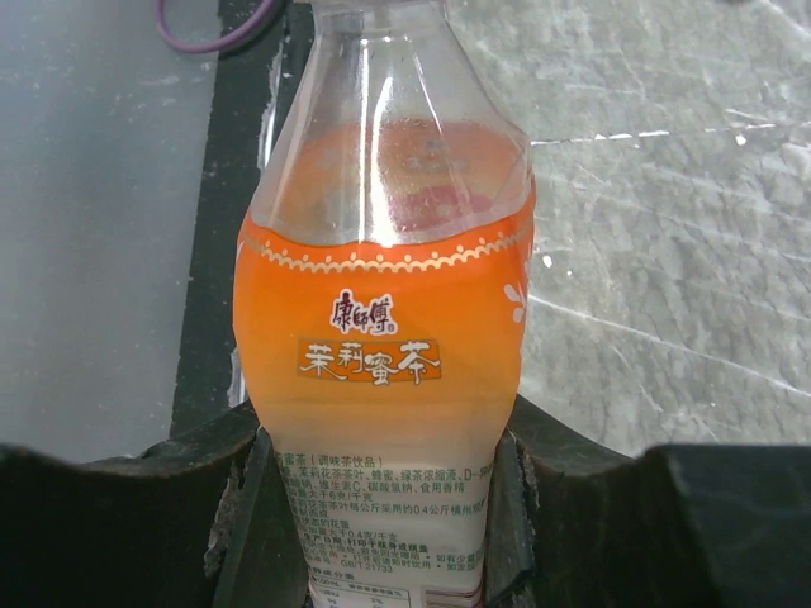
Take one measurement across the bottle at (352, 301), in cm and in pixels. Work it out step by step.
True size: about 5.1 cm
Edge pixels: (235, 291), (523, 316)
Apparent size = sqrt((523 - 235)^2 + (316 - 291)^2) = 289 px
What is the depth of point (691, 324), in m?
0.29
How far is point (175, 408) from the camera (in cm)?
33.7
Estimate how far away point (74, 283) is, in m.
0.38
